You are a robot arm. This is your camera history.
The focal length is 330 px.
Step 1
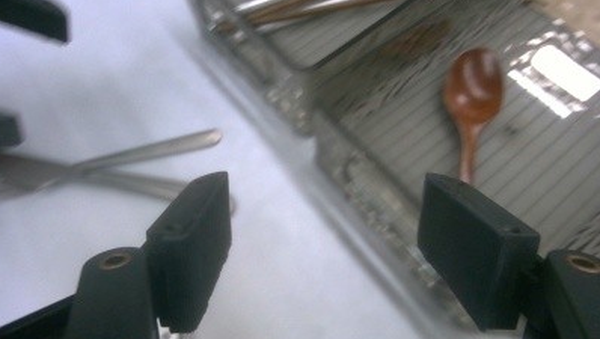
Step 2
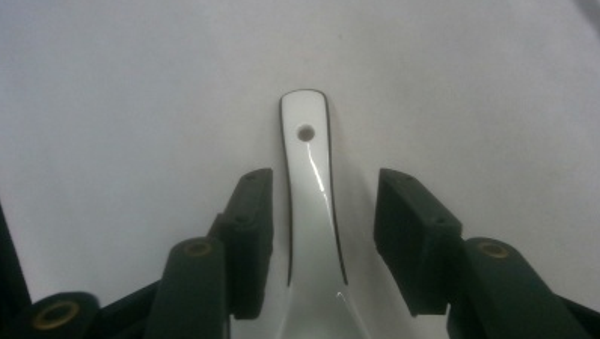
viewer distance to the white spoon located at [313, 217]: 0.11 m
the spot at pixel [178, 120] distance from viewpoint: 0.13 m
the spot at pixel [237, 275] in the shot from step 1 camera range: 0.21 m
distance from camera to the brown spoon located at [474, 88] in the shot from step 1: 0.24 m
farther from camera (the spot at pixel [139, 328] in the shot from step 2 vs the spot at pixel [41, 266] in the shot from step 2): the spot at pixel [41, 266] in the shot from step 2
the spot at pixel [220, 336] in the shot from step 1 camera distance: 0.19 m
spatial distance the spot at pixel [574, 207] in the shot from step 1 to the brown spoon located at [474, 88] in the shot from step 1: 0.10 m
